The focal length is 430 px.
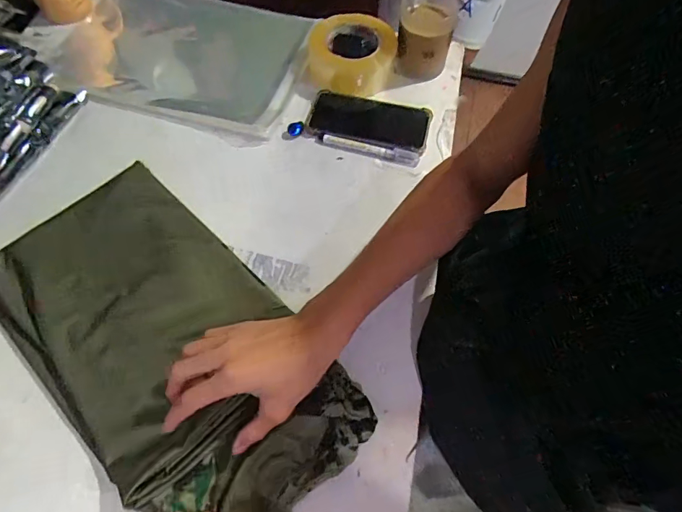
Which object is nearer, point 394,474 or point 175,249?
point 394,474

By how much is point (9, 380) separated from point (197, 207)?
261 millimetres

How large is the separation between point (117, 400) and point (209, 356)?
12.1 cm

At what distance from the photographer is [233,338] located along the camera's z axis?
1.223ft

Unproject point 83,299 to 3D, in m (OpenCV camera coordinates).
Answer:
(-0.274, 0.045, 0.460)

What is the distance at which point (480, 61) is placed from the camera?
1227mm

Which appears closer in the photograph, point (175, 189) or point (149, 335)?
point (149, 335)

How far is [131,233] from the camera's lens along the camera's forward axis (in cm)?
49.9

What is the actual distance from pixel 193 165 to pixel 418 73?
0.349 m

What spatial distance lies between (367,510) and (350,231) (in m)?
0.291

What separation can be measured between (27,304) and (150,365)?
0.540 feet

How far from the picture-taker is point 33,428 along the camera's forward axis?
42.4 centimetres

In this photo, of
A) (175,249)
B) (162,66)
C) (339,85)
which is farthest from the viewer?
(162,66)

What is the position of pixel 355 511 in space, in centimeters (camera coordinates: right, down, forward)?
(1.3, 22.9, 38.7)

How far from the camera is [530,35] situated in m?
1.203

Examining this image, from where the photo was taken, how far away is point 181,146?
57.8cm

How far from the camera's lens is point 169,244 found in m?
0.494

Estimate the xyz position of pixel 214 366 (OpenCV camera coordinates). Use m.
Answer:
(-0.106, 0.092, 0.363)

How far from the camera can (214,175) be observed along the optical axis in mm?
562

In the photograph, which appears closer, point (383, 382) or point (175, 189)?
point (383, 382)

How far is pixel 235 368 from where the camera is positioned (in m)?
0.356

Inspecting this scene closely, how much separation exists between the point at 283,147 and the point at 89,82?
0.305m

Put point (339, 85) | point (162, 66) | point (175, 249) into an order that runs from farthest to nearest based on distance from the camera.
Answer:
point (162, 66) > point (339, 85) > point (175, 249)
